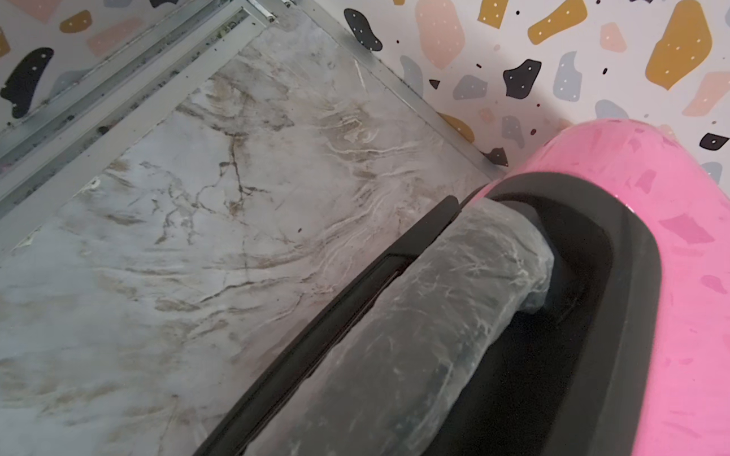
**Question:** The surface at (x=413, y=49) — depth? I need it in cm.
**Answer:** 42.1 centimeters or so.

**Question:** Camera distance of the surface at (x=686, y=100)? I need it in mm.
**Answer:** Approximately 309 millimeters.

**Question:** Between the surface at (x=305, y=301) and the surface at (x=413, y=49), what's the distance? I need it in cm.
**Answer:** ~27.5 centimeters

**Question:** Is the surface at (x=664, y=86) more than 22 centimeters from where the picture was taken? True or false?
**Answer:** True.

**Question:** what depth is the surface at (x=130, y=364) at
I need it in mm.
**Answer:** It's 261 millimeters away.

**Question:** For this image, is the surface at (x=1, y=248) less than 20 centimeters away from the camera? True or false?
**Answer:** False.

